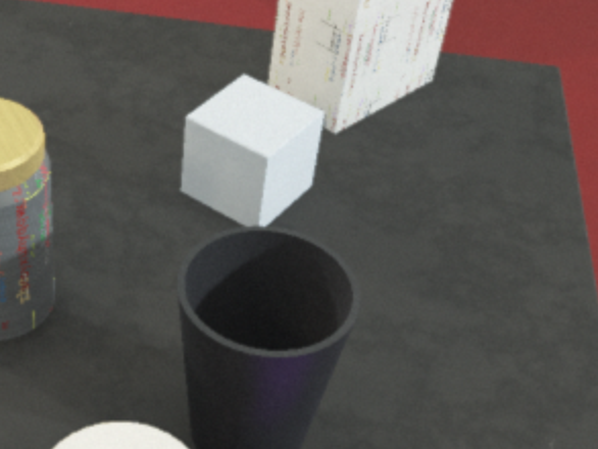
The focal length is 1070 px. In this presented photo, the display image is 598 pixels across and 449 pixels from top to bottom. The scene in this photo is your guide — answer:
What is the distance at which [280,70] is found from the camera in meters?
0.690

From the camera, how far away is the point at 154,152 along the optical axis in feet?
2.119

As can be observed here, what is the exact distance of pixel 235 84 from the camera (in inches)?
24.12

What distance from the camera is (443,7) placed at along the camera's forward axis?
69.4cm

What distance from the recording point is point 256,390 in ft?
1.401
